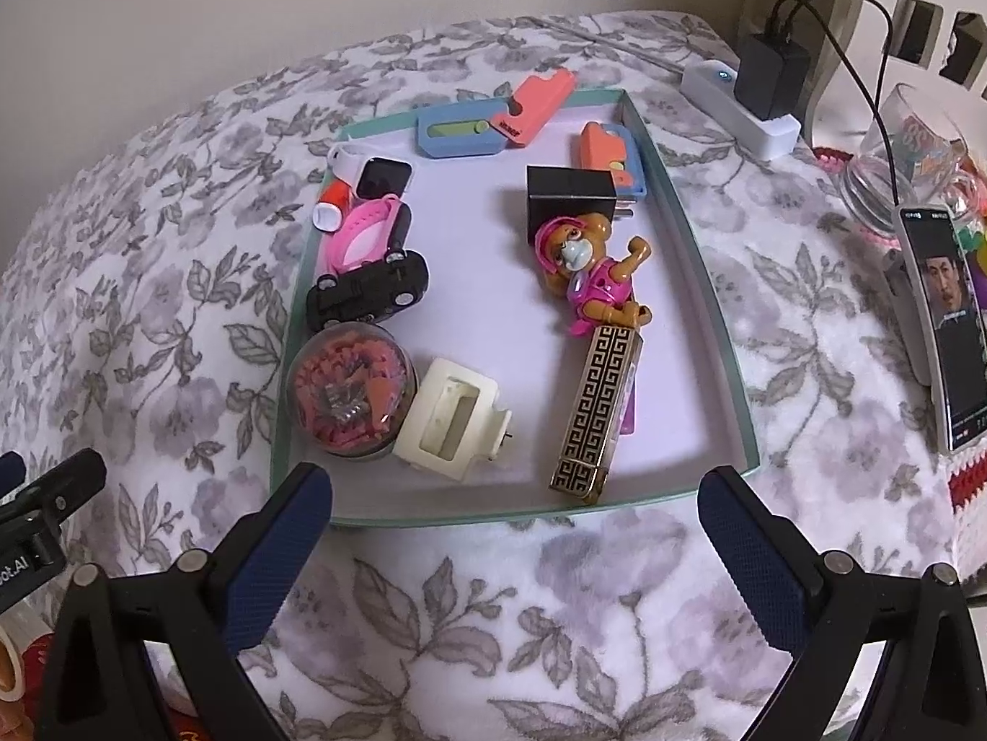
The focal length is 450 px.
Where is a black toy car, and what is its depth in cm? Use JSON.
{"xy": [373, 292], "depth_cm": 23.9}
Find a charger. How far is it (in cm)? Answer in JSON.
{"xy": [773, 64], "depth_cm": 23.6}
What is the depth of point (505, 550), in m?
0.19
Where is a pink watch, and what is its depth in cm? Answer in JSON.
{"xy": [381, 211], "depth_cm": 28.7}
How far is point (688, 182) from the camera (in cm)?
29.2
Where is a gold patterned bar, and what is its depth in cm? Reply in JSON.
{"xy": [613, 357], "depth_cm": 19.8}
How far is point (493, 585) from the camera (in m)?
0.18
